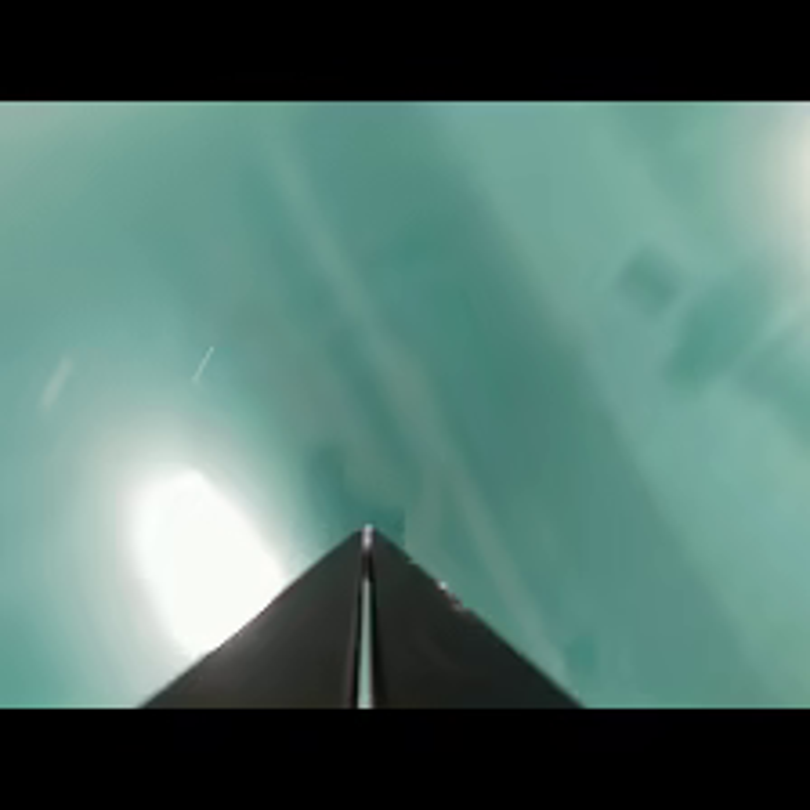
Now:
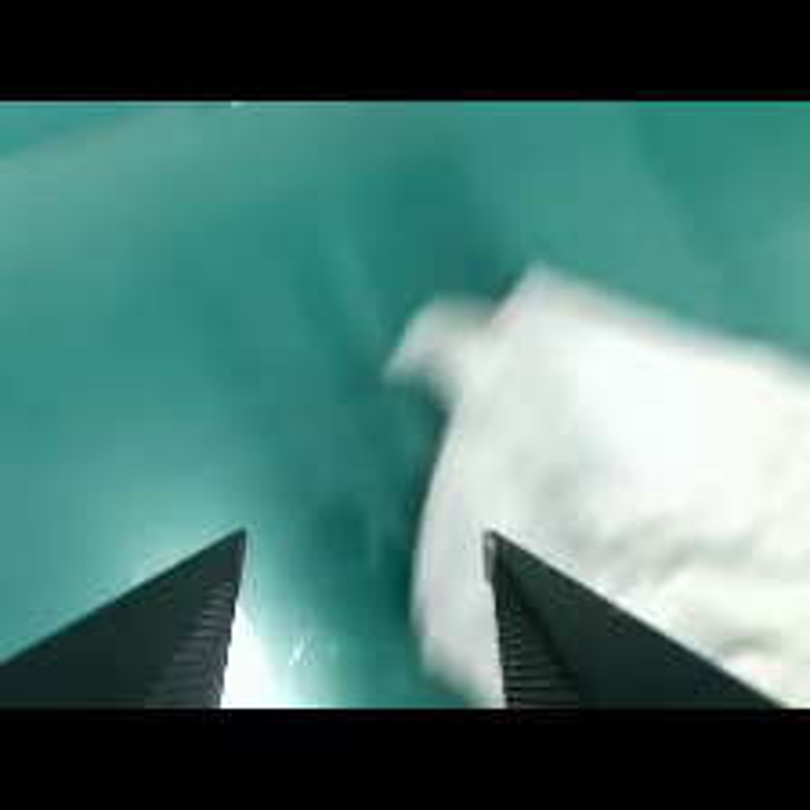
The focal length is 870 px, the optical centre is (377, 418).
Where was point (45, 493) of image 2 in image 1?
out of view
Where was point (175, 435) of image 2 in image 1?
[88, 195]
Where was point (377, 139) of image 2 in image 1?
out of view
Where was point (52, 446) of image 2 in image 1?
out of view
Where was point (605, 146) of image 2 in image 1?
out of view
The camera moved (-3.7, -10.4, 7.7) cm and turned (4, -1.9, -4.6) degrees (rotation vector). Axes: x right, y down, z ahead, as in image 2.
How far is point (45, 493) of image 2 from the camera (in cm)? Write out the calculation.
Same point in image 1: out of view, so can't triangulate
Depth by eye ≈ 39.0 cm
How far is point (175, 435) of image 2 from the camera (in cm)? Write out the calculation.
Same point in image 1: (88, 195)
Lens distortion: small
Without the rotation = (88, 195) rotated by (-4, 1.9, 4.6) degrees = (140, 240)
Disparity in y = 240 − 435 = -195 px
Pixels from centre = 240 − 418 = -178 px
Depth = (focal length × move down − pixels from centre × move ahead) ÷ disparity = (870 × (-10.4) − (-178) × 7.7) ÷ (-195) = (-9048 − (-1370.6)) ÷ (-195) = -7677.4 ÷ (-195) = 39.4 cm
